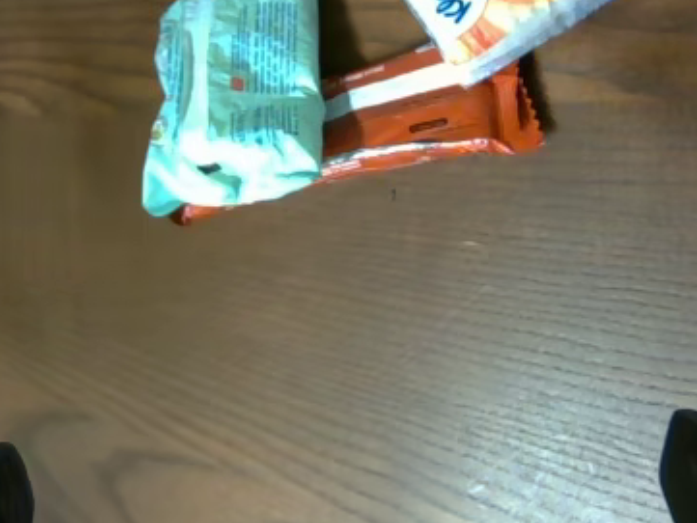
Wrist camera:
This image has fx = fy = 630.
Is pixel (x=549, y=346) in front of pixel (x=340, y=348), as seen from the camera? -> Yes.
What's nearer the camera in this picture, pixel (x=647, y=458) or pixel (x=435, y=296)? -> Pixel (x=647, y=458).
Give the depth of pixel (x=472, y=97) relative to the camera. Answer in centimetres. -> 21.7 cm.
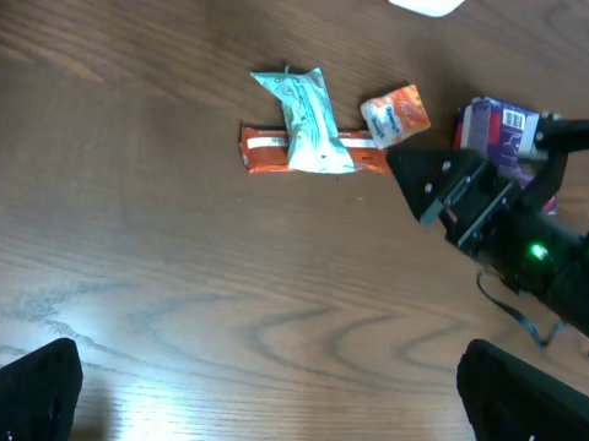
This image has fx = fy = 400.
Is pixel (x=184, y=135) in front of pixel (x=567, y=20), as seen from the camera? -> Yes.
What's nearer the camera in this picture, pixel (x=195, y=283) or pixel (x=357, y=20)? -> Pixel (x=195, y=283).
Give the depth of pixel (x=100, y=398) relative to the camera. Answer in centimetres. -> 36.1 cm.
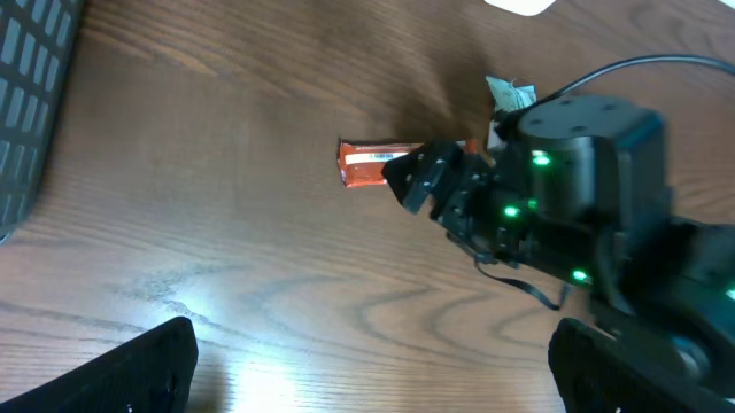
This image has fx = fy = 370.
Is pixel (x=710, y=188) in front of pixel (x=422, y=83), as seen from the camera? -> No.
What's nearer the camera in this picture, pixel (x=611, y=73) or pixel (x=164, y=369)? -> Pixel (x=164, y=369).
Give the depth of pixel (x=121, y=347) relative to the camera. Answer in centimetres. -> 7.6 cm.
